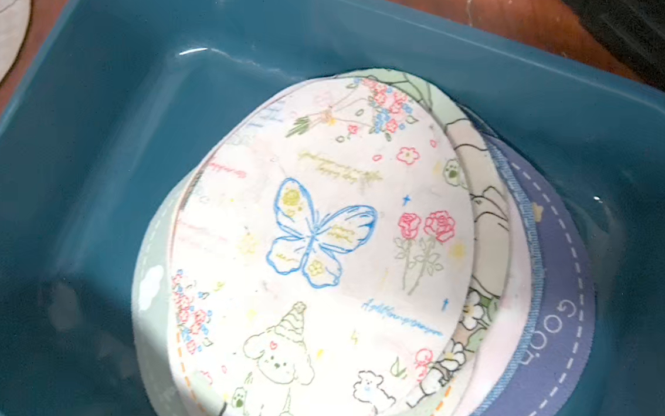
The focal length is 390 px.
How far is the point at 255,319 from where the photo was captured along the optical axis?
0.210m

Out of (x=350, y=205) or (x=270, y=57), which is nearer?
(x=350, y=205)

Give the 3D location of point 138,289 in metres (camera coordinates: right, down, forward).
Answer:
(-0.123, 0.050, 0.269)

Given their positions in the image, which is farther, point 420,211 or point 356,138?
point 356,138

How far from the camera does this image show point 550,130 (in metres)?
0.192

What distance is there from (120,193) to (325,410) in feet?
0.663

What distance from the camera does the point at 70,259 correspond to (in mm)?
288

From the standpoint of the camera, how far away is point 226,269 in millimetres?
222

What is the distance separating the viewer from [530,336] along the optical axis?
192mm

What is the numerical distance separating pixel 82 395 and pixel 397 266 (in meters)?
0.200

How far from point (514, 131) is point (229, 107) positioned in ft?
0.610

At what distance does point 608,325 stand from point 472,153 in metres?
0.110

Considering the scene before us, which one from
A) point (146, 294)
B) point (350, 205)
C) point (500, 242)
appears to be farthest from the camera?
point (146, 294)

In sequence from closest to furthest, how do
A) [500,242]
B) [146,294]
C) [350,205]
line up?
[500,242], [350,205], [146,294]

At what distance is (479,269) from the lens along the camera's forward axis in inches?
7.07

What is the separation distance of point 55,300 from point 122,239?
57 mm

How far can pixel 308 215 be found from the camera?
0.210 m

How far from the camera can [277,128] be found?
0.234m

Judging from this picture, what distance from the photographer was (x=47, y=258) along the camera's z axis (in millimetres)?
280

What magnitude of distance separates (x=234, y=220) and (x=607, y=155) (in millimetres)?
197

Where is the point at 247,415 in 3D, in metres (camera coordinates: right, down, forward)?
(-0.042, 0.099, 0.203)

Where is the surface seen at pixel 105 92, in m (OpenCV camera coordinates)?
(-0.146, -0.069, 0.280)

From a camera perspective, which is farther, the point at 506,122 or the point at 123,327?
the point at 123,327
